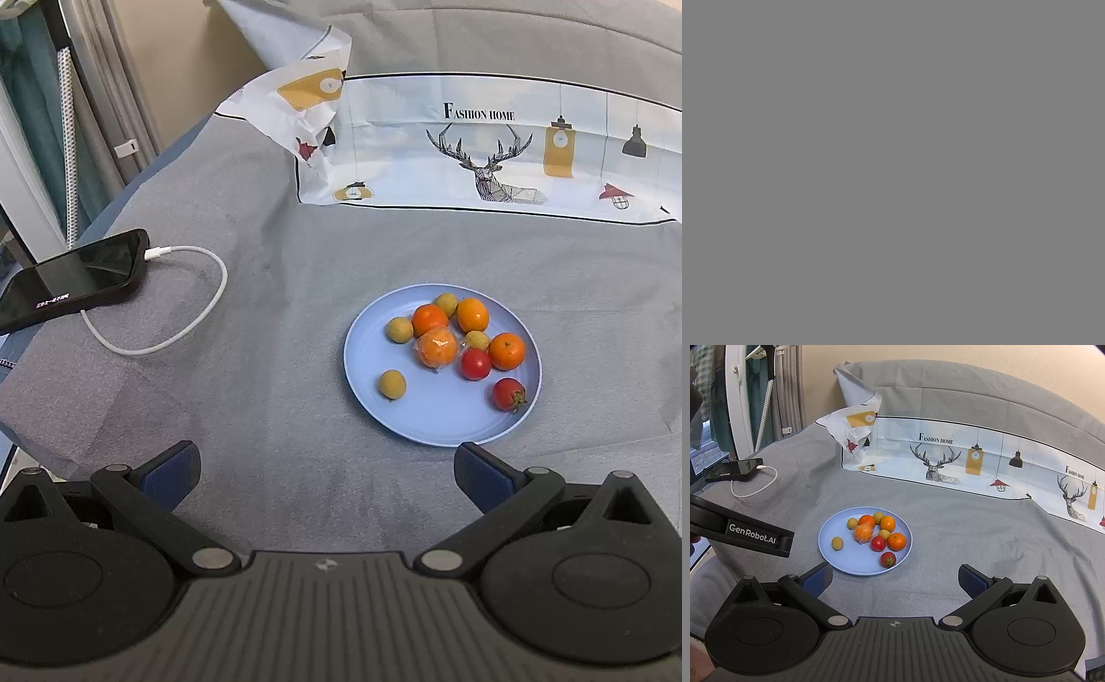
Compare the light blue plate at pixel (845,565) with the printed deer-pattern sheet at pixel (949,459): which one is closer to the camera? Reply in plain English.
the light blue plate
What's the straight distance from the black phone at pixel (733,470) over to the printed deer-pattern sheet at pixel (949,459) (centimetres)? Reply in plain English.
About 68.1 centimeters.
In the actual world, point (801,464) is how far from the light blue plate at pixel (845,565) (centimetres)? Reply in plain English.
It comes to 27.7 centimeters.
